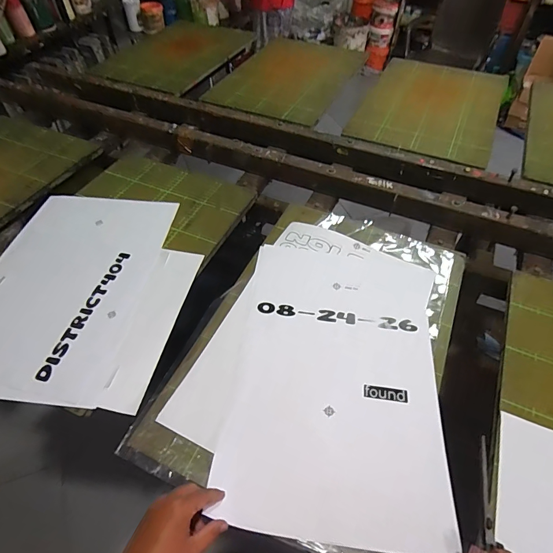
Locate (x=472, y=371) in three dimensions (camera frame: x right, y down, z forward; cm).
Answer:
(44.8, 21.7, 85.3)

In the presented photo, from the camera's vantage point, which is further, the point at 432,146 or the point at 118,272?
the point at 432,146

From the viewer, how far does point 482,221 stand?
0.78 meters

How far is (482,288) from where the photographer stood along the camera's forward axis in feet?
2.80

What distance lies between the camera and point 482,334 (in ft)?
2.78

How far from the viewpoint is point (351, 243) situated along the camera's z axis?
2.568ft

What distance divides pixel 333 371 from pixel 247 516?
24.1 centimetres

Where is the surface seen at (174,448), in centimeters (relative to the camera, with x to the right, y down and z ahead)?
(-14.7, 24.7, 53.8)

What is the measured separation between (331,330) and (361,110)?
0.77 metres

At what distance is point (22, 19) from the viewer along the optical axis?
1810 mm

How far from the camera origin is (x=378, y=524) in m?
0.47

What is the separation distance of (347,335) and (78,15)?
2.43m

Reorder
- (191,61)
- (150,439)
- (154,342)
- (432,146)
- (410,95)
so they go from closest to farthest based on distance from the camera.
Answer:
(150,439) < (154,342) < (432,146) < (410,95) < (191,61)

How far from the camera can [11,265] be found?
2.467ft

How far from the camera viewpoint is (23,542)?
1.21 meters

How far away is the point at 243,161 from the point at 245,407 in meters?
0.62

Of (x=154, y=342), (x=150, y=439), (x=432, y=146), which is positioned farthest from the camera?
(x=432, y=146)

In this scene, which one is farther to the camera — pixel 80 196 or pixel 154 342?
pixel 80 196

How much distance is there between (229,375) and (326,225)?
0.39 metres

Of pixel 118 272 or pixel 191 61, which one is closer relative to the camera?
pixel 118 272

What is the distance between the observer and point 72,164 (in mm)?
954

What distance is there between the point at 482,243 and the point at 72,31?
7.922ft

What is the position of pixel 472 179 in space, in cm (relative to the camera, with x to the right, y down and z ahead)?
(46.3, -22.8, 88.1)
